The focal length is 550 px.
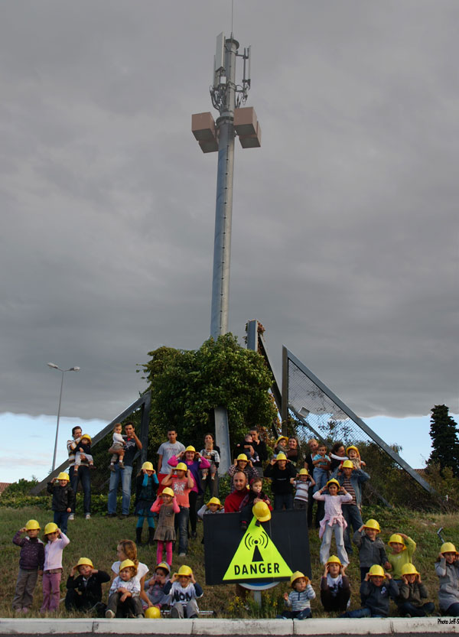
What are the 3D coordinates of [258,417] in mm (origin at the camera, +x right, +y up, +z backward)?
(943, -3245, -17938)

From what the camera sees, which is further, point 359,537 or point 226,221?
point 226,221

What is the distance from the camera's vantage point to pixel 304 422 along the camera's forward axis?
18.2 m

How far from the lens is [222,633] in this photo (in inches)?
238

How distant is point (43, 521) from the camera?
1281cm

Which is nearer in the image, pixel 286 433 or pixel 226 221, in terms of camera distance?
pixel 286 433

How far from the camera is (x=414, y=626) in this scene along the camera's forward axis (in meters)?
6.28

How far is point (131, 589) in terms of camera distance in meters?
7.23

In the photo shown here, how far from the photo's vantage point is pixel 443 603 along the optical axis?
751 cm

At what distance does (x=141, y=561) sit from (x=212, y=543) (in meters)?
2.43

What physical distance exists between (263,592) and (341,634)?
6.60ft

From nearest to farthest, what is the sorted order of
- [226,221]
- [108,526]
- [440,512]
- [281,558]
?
[281,558], [108,526], [440,512], [226,221]

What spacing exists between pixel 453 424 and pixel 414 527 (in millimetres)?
16034

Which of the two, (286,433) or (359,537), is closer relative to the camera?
(359,537)

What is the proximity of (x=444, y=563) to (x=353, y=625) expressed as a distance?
2.41 meters

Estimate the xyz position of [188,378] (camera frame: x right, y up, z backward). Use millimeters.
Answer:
(-1308, -1932, -17438)

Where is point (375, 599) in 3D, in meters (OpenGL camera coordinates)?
(1.99, -3.81, -7.40)

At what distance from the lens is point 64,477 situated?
1027cm

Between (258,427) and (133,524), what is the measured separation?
6.41 m

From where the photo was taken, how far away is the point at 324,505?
9.89 metres

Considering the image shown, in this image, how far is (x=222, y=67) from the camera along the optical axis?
29.8 meters

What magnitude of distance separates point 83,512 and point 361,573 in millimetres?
8101

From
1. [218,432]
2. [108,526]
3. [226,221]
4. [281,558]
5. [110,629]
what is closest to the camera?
[110,629]
